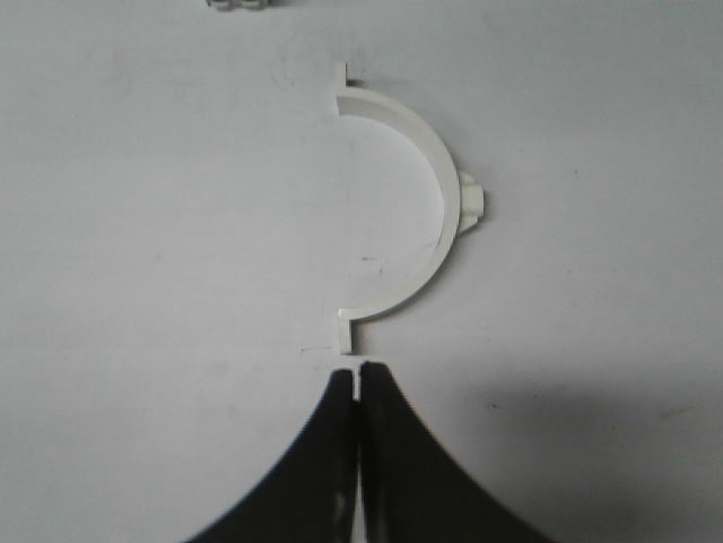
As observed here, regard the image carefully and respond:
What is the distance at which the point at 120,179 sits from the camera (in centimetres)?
30.1

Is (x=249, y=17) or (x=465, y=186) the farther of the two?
(x=249, y=17)

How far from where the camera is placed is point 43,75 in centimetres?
31.6

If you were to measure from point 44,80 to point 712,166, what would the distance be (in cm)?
36.4

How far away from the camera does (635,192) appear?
28.8 cm

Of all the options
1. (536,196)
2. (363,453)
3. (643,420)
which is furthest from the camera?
(536,196)

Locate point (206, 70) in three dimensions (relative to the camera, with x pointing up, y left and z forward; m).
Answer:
(0.105, 0.085, 0.314)

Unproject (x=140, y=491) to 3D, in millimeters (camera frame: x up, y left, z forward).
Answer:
(-110, 103, 266)

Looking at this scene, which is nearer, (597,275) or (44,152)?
(597,275)

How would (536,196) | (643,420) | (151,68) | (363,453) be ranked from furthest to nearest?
1. (151,68)
2. (536,196)
3. (643,420)
4. (363,453)

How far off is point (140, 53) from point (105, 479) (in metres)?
0.226

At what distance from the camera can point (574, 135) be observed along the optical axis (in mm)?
297

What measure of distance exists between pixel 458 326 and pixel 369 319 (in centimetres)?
4.4

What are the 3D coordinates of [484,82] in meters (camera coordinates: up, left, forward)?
(0.096, -0.069, 0.306)

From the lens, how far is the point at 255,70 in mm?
313

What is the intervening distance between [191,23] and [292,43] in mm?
60

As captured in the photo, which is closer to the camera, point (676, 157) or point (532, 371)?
point (532, 371)

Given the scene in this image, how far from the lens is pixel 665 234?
0.928 feet

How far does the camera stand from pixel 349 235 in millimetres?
290

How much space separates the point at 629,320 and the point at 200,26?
279 millimetres

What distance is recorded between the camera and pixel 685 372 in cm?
26.8

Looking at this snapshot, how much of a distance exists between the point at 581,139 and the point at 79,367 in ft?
0.927

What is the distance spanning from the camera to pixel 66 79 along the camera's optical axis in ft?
1.034
